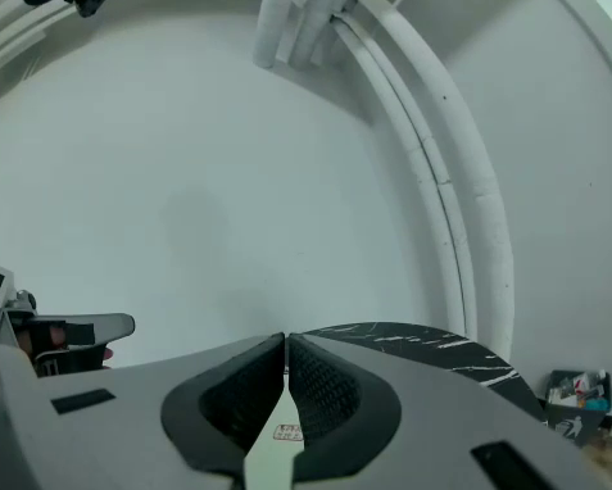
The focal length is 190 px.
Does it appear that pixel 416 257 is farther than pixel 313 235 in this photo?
Yes

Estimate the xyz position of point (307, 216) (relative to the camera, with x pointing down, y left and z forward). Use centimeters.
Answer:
(-11.2, -0.6, 74.5)

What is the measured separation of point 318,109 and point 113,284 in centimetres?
111.3

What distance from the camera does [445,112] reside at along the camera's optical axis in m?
0.43

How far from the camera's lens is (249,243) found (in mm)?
661

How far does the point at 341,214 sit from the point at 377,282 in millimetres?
341

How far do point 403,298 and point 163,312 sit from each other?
3.336ft

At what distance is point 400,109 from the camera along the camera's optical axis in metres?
0.56

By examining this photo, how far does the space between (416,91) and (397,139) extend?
0.30 meters

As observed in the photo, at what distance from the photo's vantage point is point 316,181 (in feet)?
2.54

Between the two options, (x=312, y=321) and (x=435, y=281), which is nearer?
(x=312, y=321)

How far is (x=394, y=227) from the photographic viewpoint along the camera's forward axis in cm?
90.1

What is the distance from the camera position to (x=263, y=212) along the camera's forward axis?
687 millimetres

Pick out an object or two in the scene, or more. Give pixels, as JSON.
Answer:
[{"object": "sheet", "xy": [266, 470]}]

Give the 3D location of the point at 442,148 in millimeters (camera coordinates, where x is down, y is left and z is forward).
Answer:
(-304, -437, 516)

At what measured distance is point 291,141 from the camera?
2.461 feet

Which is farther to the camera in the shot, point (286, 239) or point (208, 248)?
point (286, 239)

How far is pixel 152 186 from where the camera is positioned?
0.55 metres
